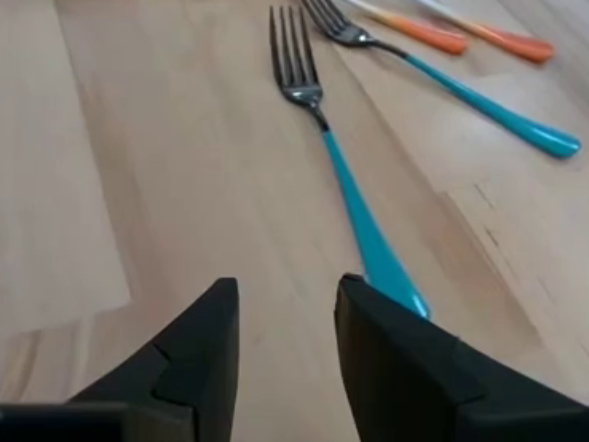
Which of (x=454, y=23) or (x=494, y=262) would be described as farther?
(x=454, y=23)

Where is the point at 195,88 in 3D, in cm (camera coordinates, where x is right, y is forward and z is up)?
(-4.8, 24.7, 6.4)

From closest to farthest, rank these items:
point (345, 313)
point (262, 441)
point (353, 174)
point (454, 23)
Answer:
point (345, 313), point (262, 441), point (353, 174), point (454, 23)

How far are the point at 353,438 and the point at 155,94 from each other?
16.9cm

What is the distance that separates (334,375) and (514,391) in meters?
0.12

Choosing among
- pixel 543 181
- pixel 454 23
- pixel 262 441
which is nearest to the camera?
pixel 262 441

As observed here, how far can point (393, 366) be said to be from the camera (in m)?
0.08

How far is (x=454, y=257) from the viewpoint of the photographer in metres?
0.22

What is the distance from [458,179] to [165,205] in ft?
0.44

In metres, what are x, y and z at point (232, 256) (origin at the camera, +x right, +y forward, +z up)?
(-0.024, 0.197, -0.013)

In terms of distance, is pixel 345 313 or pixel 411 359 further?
pixel 345 313

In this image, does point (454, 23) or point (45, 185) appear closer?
point (45, 185)

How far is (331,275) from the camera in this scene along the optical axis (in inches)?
7.90

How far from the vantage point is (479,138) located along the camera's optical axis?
26.5cm

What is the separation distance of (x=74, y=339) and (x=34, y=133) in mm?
98

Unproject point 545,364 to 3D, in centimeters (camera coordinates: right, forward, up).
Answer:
(9.0, 19.7, -5.2)

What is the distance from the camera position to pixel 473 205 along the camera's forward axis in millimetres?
237

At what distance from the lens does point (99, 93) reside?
0.23m

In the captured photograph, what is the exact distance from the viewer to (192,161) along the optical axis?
21.9cm

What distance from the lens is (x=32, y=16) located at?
25.6cm

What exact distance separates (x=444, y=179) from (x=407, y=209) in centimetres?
2.8

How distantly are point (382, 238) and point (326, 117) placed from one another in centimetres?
7.2

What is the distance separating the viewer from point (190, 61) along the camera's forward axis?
0.846 ft
